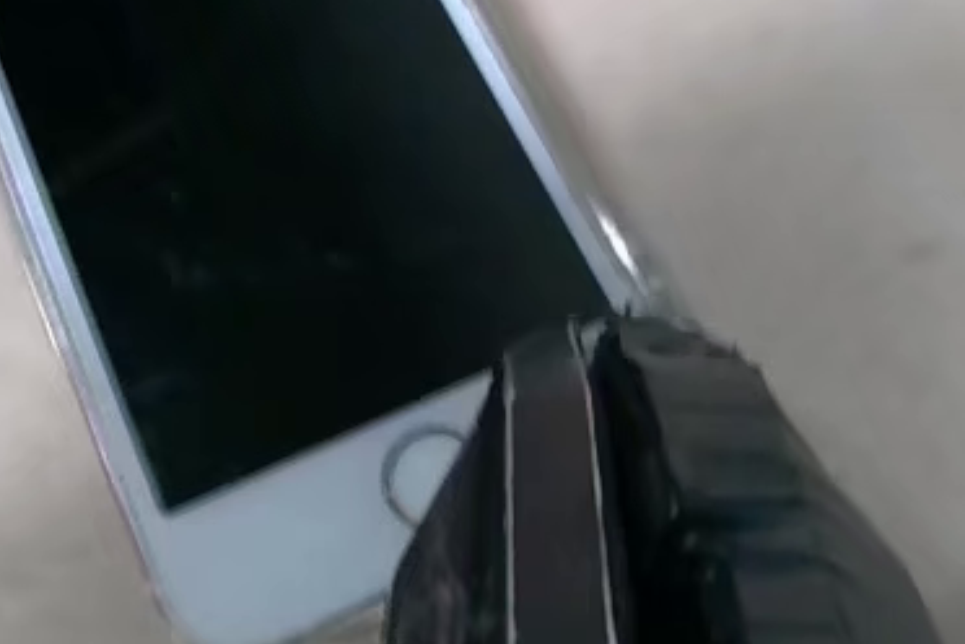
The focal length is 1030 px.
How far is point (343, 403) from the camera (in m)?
0.10
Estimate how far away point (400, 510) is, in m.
0.10
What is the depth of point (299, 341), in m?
0.10
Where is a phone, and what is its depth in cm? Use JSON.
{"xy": [408, 237], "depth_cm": 10.8}
